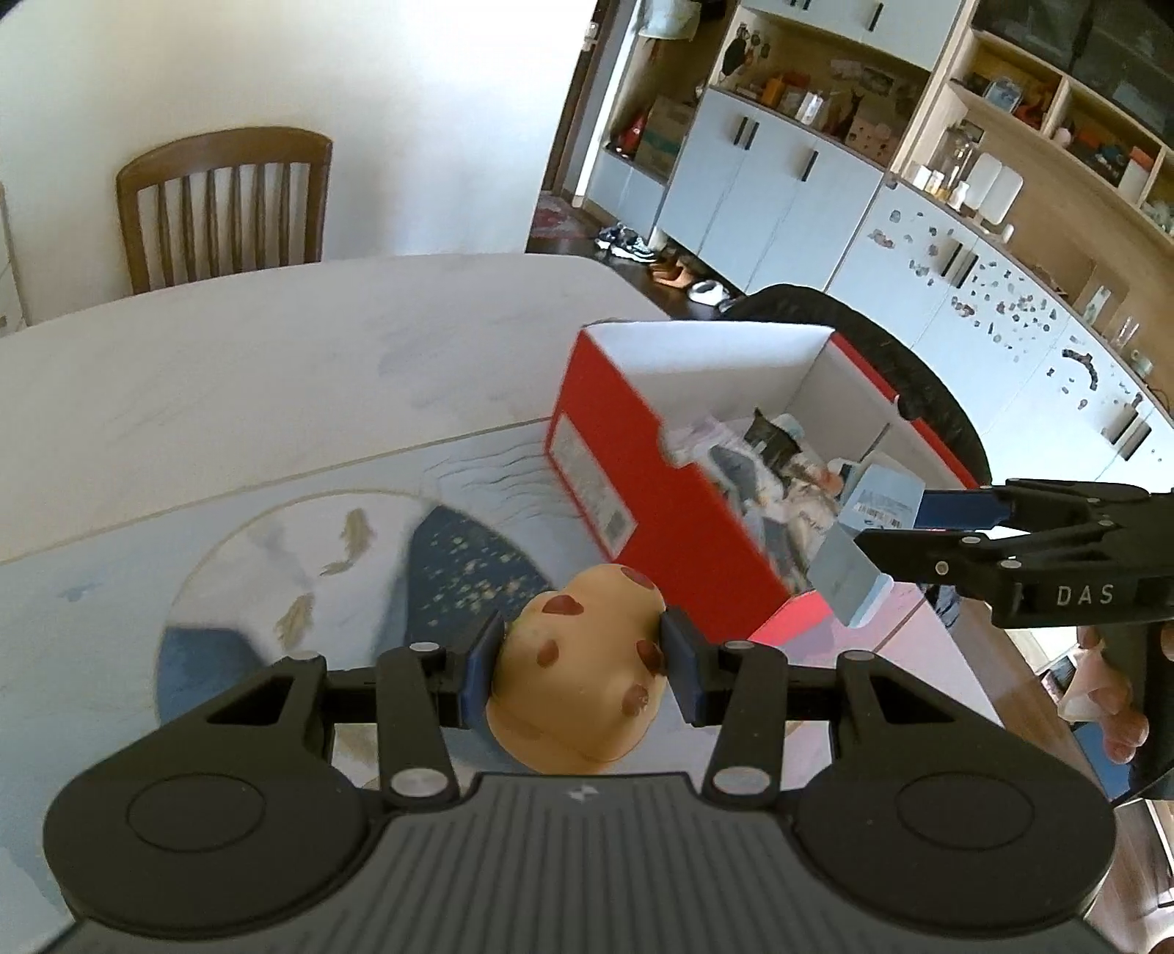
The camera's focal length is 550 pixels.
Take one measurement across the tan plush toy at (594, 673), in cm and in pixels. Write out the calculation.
Real span: about 4.0 cm
Edges: (503, 643), (661, 695)
Apparent span = sqrt((661 - 503)^2 + (695 - 643)^2) = 166 px
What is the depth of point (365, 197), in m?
1.03
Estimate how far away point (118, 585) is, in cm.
23.6
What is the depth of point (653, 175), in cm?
245.2
